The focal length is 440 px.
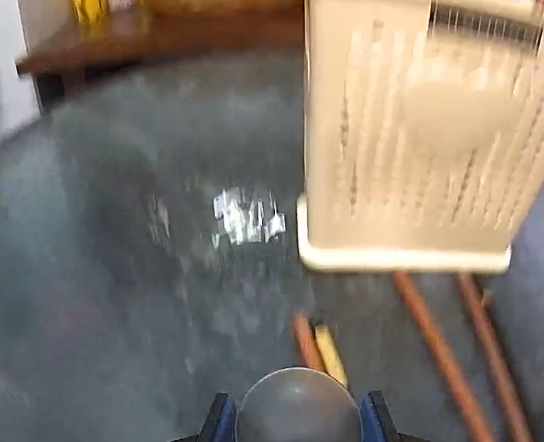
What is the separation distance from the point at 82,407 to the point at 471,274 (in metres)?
0.225

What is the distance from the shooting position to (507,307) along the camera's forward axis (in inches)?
8.68

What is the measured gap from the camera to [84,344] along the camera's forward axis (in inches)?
8.01

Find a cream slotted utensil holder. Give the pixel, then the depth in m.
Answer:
(431,126), 0.187 m

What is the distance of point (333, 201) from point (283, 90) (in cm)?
27.5

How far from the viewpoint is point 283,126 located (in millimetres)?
389

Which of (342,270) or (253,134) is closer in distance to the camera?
(342,270)

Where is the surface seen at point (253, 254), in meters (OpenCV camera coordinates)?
(-0.011, 0.019, 0.255)

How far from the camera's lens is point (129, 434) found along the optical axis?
0.545 feet

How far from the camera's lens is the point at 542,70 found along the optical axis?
16.2cm

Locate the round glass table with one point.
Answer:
(53, 274)

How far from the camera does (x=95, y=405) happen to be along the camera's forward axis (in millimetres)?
176

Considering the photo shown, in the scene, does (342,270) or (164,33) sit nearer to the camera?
(342,270)

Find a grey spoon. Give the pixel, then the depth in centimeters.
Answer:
(301,439), 10.6 centimeters

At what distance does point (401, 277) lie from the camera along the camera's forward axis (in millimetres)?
232

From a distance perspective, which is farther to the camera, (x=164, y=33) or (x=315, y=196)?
(x=164, y=33)

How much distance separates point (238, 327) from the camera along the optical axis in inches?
8.35

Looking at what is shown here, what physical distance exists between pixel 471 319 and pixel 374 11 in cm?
16.2

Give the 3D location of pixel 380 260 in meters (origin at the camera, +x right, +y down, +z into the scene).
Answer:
(0.061, 0.021, 0.241)

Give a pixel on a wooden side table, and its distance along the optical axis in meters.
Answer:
[159, 25], 0.750 meters
